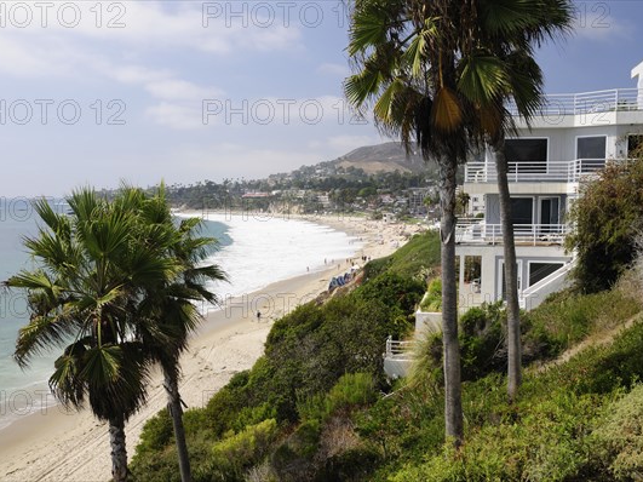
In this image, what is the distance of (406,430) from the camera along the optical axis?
10079 mm

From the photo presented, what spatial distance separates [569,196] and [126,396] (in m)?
15.9

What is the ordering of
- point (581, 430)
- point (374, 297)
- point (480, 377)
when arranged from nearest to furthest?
point (581, 430)
point (480, 377)
point (374, 297)

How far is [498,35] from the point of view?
7.98m

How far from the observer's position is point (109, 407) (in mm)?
7829

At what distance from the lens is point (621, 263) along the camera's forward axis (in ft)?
50.9

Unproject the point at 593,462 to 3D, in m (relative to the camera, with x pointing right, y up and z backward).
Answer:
(2.74, -2.22, -5.91)

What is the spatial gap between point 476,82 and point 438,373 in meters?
7.19

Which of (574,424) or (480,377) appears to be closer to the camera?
(574,424)

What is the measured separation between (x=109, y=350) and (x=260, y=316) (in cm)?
3477

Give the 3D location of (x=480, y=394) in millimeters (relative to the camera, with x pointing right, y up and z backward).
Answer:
(2943, -2843, -10886)

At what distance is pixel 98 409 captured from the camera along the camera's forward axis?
7.82 m

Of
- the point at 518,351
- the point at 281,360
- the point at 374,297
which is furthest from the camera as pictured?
the point at 374,297

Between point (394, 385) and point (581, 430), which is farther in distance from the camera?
point (394, 385)

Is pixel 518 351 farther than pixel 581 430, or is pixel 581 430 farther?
pixel 518 351

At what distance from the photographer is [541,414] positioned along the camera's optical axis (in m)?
7.04

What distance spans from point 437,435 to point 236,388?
9873mm

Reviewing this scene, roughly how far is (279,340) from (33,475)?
30.3 ft

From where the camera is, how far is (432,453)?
7904mm

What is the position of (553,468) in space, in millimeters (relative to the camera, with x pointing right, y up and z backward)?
(2260, -2208, -5705)

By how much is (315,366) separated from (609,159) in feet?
35.2

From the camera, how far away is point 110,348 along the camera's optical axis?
25.3 ft

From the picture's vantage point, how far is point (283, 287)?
184 feet
